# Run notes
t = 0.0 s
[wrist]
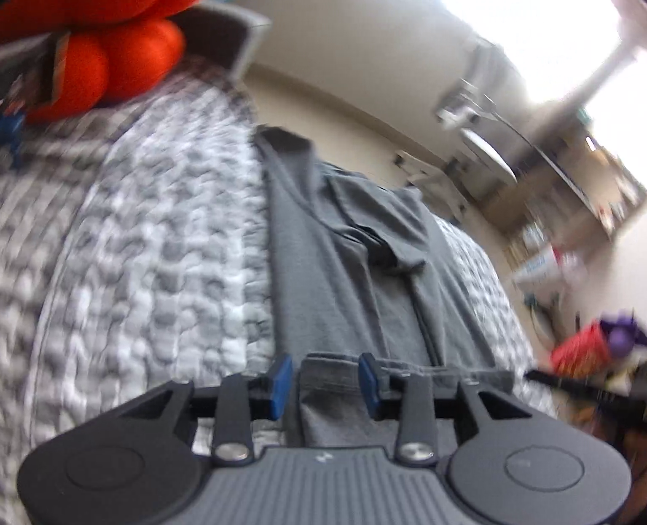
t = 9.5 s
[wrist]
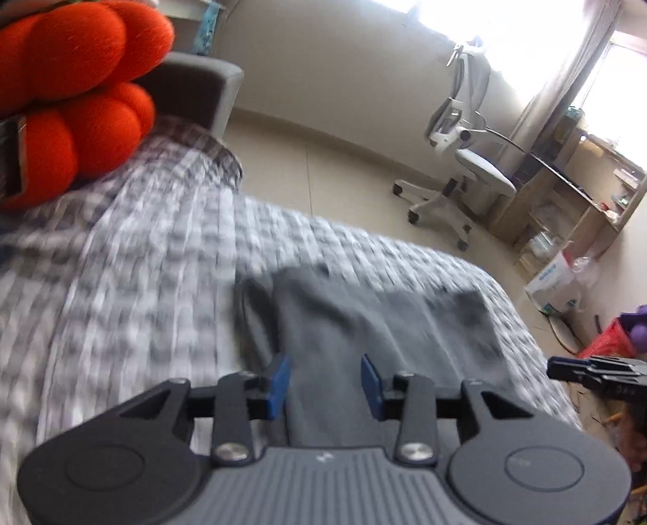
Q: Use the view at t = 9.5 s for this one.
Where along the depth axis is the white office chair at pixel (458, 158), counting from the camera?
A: 137.6 centimetres
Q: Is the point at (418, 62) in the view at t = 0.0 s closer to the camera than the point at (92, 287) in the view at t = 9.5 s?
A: no
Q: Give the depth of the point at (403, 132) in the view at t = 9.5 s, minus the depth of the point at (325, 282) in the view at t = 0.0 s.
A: 177.7 centimetres
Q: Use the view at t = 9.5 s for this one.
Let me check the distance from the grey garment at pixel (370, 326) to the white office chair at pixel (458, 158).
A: 139.6 centimetres
